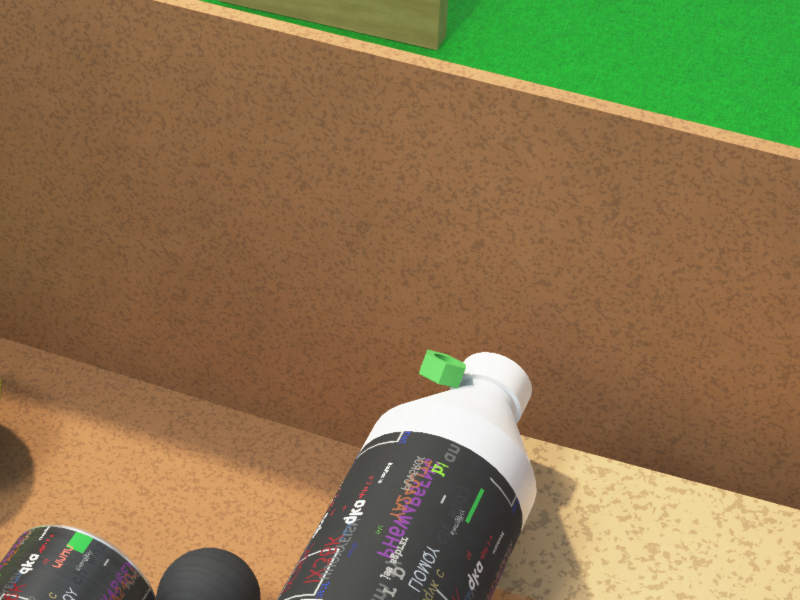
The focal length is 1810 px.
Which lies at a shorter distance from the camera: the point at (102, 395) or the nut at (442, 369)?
the nut at (442, 369)

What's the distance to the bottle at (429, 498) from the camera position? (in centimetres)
63.0 cm

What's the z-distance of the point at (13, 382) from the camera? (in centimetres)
86.5 cm

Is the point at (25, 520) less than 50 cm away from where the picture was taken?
no

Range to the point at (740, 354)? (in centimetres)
72.1 cm

